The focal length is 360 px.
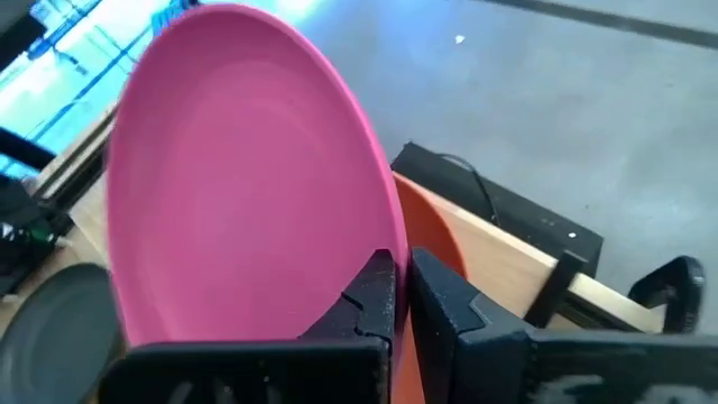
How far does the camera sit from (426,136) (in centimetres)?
148.5

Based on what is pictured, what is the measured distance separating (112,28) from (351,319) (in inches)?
130.71

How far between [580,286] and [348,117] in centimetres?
30.7

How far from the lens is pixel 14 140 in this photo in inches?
42.10

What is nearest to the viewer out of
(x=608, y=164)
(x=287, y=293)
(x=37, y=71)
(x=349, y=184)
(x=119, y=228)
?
(x=349, y=184)

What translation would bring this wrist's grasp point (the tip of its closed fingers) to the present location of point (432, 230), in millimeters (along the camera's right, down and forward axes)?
(29, -2, 109)

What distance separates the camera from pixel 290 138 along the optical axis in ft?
0.466

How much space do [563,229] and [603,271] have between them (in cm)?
52.1

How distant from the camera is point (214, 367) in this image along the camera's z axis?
0.035m

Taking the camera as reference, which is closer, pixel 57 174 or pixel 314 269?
pixel 314 269

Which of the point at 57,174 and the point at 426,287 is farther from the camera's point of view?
the point at 57,174

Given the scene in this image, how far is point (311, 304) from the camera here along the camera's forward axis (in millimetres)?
142

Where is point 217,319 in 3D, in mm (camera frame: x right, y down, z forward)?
(-69, 54, 169)

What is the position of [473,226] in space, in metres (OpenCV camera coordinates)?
(0.070, 0.015, 0.237)

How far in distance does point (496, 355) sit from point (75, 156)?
0.816 m

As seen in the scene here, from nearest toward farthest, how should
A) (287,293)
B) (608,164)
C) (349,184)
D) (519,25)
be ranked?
(349,184) → (287,293) → (608,164) → (519,25)

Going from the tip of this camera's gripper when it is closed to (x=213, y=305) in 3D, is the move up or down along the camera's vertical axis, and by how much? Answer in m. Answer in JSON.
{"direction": "down", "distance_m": 0.030}

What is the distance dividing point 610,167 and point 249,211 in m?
1.365

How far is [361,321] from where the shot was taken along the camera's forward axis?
0.064 m

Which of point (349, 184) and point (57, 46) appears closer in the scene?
point (349, 184)

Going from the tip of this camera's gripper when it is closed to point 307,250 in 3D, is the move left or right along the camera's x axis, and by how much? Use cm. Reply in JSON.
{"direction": "left", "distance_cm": 3.3}

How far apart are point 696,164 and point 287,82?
1.459 meters

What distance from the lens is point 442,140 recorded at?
1.449 m

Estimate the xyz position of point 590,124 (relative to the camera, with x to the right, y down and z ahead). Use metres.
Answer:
(0.805, -0.282, 1.294)

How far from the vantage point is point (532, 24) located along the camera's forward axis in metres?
1.574

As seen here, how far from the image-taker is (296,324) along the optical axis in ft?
0.479

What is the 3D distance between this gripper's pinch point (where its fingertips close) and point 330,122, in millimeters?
54
